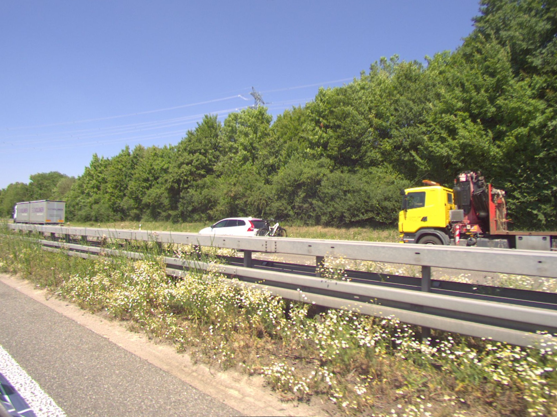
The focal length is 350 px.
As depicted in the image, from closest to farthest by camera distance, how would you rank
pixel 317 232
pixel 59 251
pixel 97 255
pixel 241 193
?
1. pixel 97 255
2. pixel 59 251
3. pixel 317 232
4. pixel 241 193

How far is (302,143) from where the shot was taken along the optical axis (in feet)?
132

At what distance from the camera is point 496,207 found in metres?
13.1

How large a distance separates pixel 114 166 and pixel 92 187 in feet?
32.0

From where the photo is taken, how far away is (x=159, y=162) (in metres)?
50.1

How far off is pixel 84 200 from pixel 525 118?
7021 centimetres

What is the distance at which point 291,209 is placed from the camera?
33680 mm

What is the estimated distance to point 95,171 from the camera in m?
67.0

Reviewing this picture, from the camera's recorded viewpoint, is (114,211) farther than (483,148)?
Yes

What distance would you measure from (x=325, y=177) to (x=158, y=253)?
24.2 m

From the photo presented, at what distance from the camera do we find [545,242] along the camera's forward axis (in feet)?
39.4

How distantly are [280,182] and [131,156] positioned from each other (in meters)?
37.4

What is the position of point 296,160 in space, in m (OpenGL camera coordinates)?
(1.92, 4.99, -36.81)

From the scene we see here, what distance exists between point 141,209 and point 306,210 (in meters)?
31.7

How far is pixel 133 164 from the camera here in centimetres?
5991

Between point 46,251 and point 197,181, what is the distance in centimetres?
3729

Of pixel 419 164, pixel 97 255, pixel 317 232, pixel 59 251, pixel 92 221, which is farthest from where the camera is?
pixel 92 221

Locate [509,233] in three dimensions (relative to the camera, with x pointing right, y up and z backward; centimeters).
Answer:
(808, -84, -1231)

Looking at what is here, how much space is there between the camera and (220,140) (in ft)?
166

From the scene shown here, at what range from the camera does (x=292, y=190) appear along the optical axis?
33.3m

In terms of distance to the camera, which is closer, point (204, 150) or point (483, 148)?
point (483, 148)

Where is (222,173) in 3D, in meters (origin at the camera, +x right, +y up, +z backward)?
(-8.53, 5.22, -53.02)
